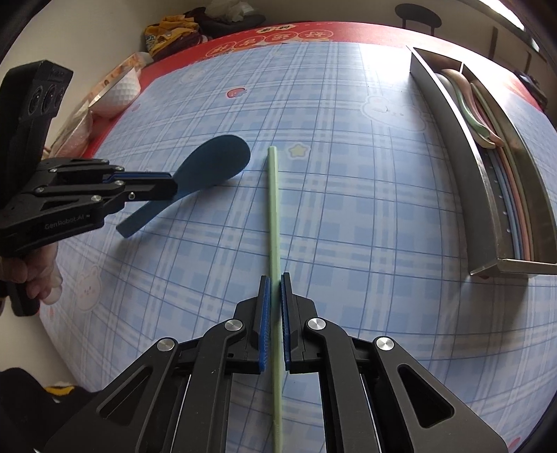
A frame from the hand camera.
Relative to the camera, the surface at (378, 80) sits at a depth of 193 mm.
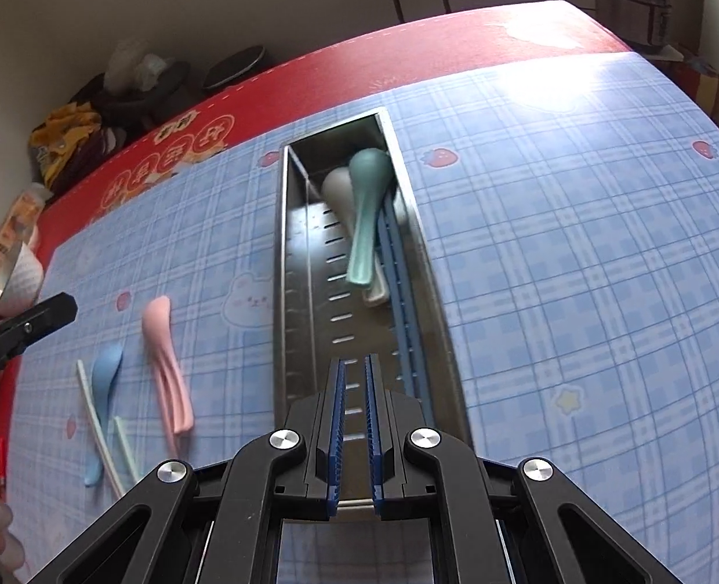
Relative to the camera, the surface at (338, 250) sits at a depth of 264 mm.
